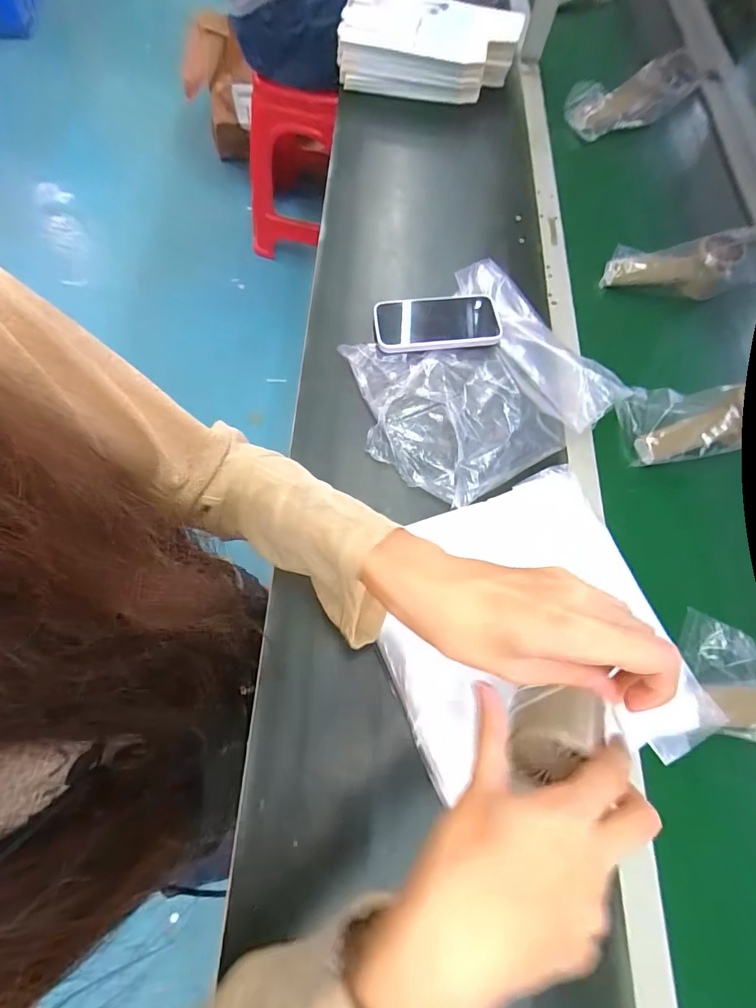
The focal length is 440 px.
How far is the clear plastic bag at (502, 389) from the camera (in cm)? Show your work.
Edge pixels: (368, 454), (554, 334)
Actual size ~ 24.8 cm
Size in the image = sqrt((554 - 368)**2 + (454 - 334)**2) = 221 px
Depth = focal length * actual size / size in the image = 440 * 24.8 / 221 = 49.4 cm
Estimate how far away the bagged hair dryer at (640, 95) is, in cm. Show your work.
Edge pixels: (564, 120), (699, 75)
Actual size ~ 22.1 cm
Size in the image = sqrt((699 - 564)**2 + (120 - 75)**2) = 142 px
Depth = focal length * actual size / size in the image = 440 * 22.1 / 142 = 68.5 cm
